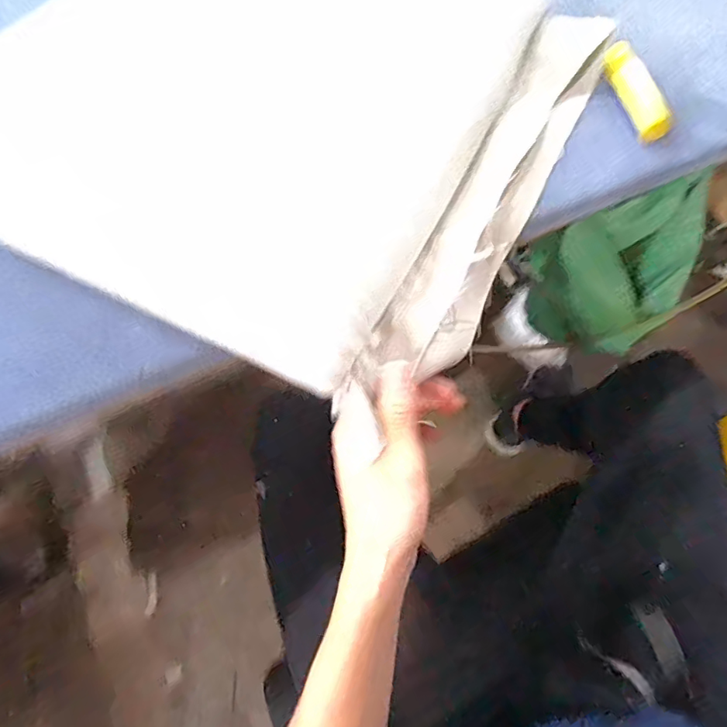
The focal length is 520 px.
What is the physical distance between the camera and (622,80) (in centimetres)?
44.1

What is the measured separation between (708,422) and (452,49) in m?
0.99

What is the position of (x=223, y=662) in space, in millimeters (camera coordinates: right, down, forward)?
(-240, 514, 953)

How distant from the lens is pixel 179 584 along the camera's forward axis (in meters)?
1.00

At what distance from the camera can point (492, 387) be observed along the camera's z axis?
50.37 inches

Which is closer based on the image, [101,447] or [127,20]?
[127,20]

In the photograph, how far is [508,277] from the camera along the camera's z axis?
50.53 inches

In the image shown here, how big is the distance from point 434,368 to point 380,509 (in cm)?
10.5

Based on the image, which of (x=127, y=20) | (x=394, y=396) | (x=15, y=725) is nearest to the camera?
(x=394, y=396)

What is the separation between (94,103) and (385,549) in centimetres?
42.8

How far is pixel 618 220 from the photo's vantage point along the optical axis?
1.820 ft

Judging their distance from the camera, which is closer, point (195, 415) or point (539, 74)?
point (539, 74)

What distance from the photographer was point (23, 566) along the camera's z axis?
993 millimetres

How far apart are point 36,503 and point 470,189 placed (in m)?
1.03

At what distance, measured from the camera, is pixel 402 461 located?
322mm

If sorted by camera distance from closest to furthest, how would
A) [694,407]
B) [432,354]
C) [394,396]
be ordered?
[394,396] → [432,354] → [694,407]

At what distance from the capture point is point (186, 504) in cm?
102.9

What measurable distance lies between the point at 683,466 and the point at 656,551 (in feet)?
0.61

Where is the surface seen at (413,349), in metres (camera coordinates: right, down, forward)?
(0.035, -0.011, 0.353)

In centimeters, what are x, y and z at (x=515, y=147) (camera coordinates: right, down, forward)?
(12.9, -18.3, 41.6)

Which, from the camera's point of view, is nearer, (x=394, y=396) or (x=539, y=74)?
(x=394, y=396)

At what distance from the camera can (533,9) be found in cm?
45.2

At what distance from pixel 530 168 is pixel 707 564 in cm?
100.9
